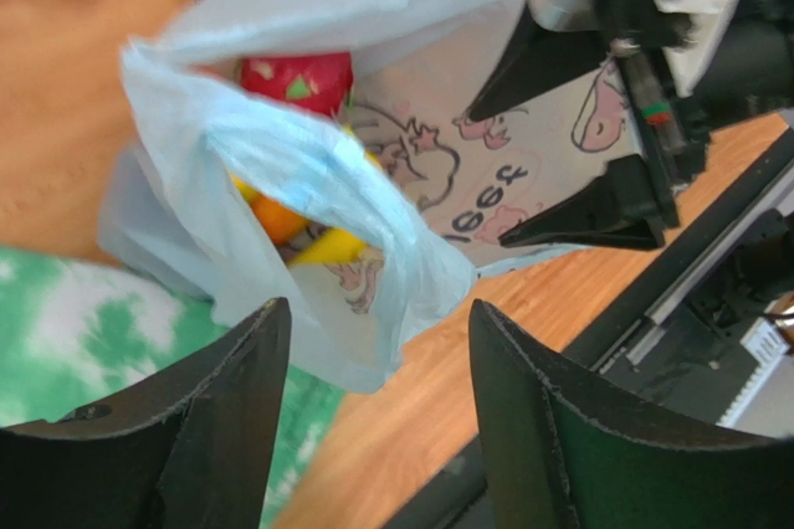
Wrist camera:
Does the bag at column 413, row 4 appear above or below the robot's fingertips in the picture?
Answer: Above.
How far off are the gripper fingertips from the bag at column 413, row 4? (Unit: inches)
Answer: About 11.9 inches.
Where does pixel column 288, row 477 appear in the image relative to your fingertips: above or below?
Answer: Below.
